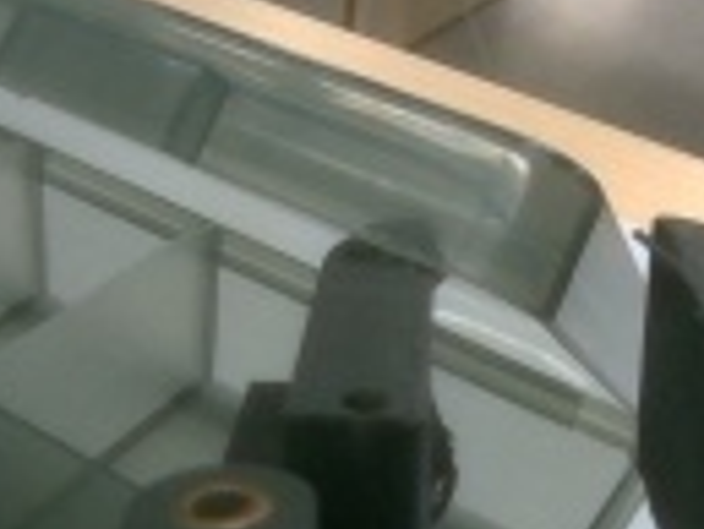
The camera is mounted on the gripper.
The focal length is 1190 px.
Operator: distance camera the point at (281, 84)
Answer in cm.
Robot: 10.5 centimetres
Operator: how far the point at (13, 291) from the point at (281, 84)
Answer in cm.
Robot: 17.5 centimetres
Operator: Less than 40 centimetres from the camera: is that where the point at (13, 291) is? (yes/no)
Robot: Yes
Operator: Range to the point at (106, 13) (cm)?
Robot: 11.5 centimetres
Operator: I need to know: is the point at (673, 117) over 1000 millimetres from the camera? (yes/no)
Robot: Yes
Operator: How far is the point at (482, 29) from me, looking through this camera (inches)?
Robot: 83.3 inches
